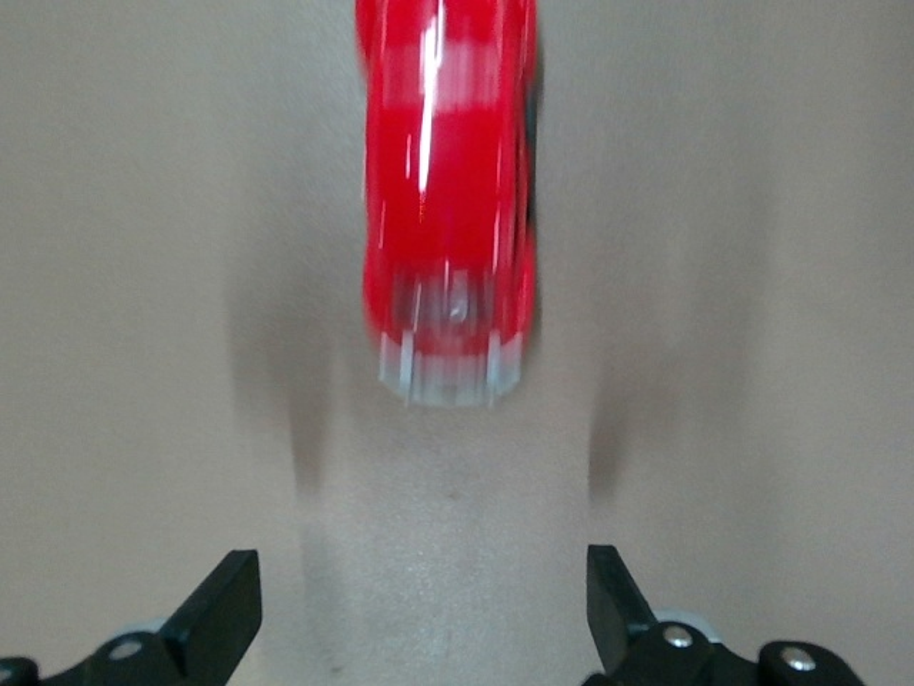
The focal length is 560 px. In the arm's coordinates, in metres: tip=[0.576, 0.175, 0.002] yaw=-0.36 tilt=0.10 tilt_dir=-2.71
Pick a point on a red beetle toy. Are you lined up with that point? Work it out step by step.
Red beetle toy: pixel (449, 65)
Going straight down, the gripper lands at: (430, 544)
Gap right in the image ≈ 0.012 m
Gap up in the image ≈ 0.131 m
Image right, in the arm's axes = (cos(yaw), sin(yaw)) = (cos(-0.36), sin(-0.36)) = (0.936, -0.352)
Image up, in the arm's axes = (-sin(yaw), cos(yaw)) = (0.352, 0.936)
Move = gap right × image right + gap up × image up = 0.012 × (0.936, -0.352) + 0.131 × (0.352, 0.936) = (0.057, 0.118) m
New position = tip + move = (0.576, 0.175) + (0.057, 0.118) = (0.633, 0.293) m
Distance to move = √(0.057² + 0.118²) = 0.131 m
Lined up (within 0.02 m)? 0.131 ≥ 0.02, so no
